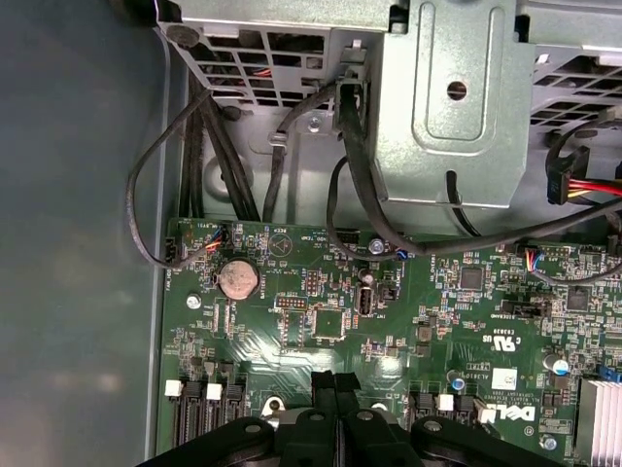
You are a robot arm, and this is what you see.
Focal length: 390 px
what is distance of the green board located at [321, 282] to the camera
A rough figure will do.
20 cm

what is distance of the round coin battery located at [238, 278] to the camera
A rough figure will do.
20 cm

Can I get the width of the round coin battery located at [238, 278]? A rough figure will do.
2 cm

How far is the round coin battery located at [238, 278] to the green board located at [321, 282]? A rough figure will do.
4 cm

